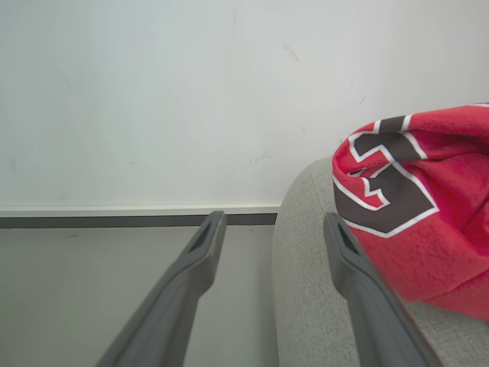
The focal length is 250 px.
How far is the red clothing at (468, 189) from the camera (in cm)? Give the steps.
Physical size ≈ 10.4 cm
Endpoints: (468, 105), (468, 315)
Size in the image = 315 - 105 = 210 px
Depth = focal length × physical size / size in the image = 250 × 10.4 / 210 = 12.4 cm
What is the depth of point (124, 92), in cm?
47.2
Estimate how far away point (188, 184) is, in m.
0.61
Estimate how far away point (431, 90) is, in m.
0.51
